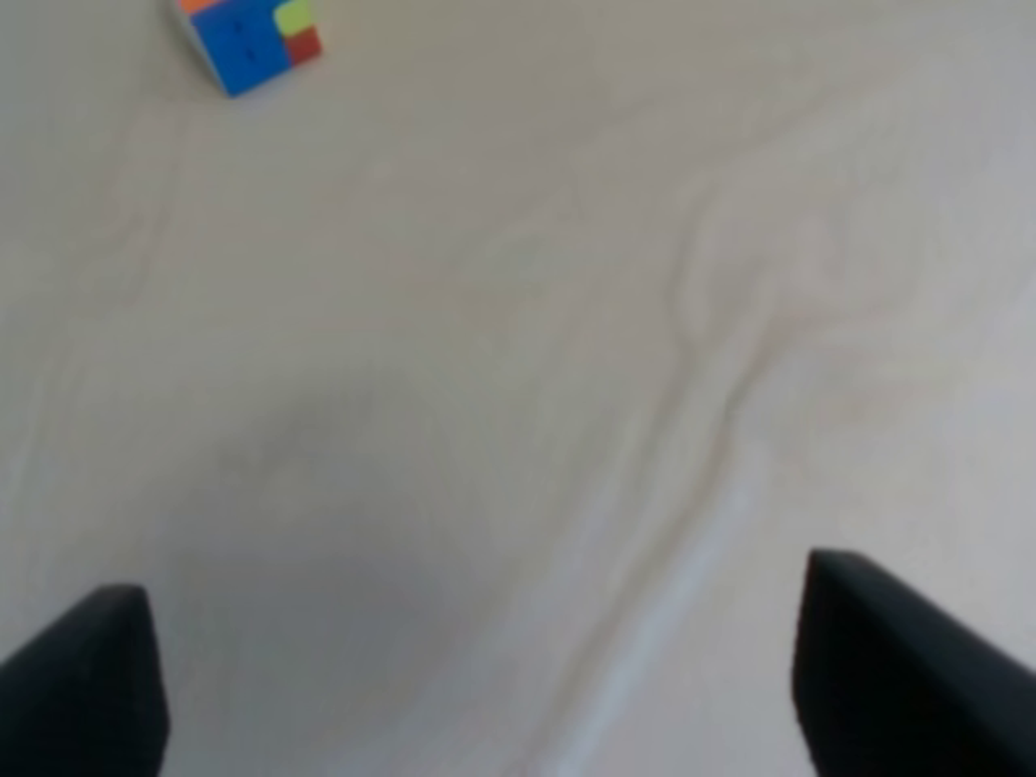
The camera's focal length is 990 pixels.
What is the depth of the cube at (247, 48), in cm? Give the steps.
Actual span ≈ 6.1 cm
Opposite edges: (198, 48), (321, 48)
Span in pixels = 321 − 198 = 123 px
Distance = focal length × actual span / span in pixels = 990 × 6.1 / 123 = 49.1 cm
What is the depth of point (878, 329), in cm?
41.2
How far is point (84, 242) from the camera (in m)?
0.461
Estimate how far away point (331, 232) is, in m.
0.454
